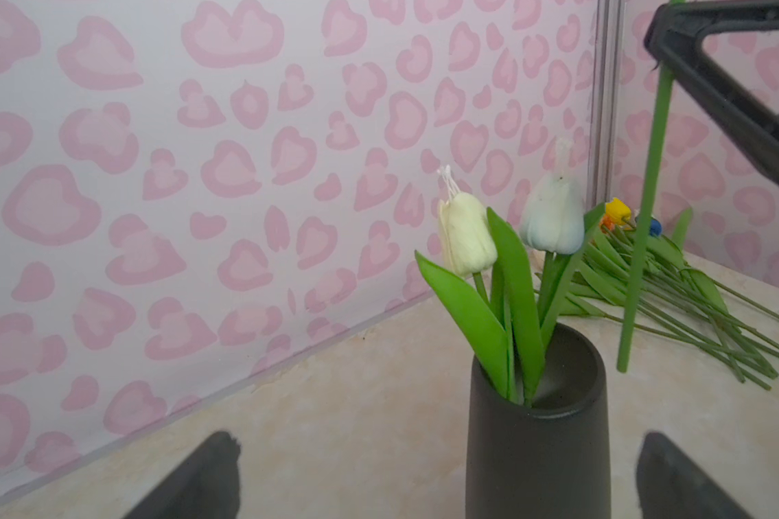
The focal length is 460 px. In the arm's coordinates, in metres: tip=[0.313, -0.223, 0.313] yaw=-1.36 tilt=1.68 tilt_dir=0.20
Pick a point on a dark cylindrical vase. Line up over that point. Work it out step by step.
Dark cylindrical vase: at (539, 450)
Where the gripper would land: below the picture
Offset right in the picture ≈ 0.047 m
Offset up in the picture ≈ 0.098 m
Picture right, in the arm's axes = (cos(yaw), sin(yaw)) = (cos(-1.36), sin(-1.36)) = (0.209, -0.978)
Picture up, in the arm's axes = (-sin(yaw), cos(yaw)) = (0.978, 0.209)
Move = offset right × picture right + offset up × picture up = 0.047 × (0.209, -0.978) + 0.098 × (0.978, 0.209) = (0.106, -0.025) m
Goal = tip + move = (0.313, -0.223) + (0.106, -0.025) = (0.419, -0.248) m
Length of the move = √(0.106² + (-0.025)²) = 0.109 m
Lined up before moving (within 0.02 m)? 0.109 ≥ 0.02, so no
